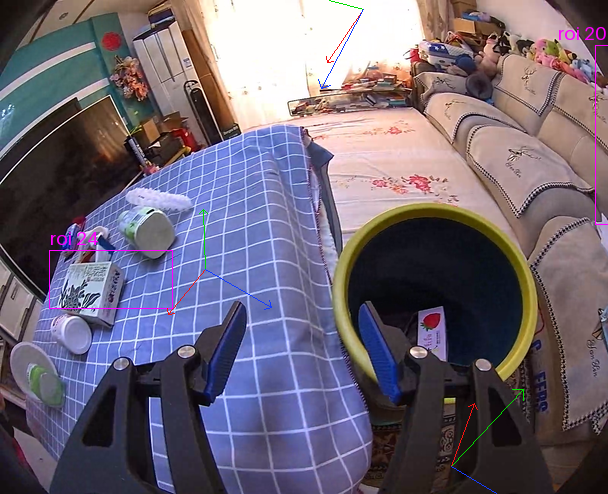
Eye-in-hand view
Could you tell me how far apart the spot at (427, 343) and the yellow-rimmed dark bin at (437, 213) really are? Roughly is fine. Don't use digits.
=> twenty centimetres
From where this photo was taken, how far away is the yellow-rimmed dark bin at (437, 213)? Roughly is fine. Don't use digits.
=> twenty-six centimetres
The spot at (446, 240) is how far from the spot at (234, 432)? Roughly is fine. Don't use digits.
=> thirty-one centimetres
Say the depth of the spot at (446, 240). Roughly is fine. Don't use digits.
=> twenty-six centimetres
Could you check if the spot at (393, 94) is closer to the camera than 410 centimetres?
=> yes
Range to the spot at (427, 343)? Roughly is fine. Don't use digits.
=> thirty-one centimetres
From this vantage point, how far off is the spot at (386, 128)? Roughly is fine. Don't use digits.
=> one hundred fifty-three centimetres
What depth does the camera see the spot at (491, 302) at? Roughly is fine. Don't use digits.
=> twenty-two centimetres
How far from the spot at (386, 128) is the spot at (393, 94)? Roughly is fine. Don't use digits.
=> seventy-two centimetres
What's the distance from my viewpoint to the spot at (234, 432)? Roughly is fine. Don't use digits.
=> eleven centimetres
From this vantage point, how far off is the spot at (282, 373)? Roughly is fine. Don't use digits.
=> fourteen centimetres
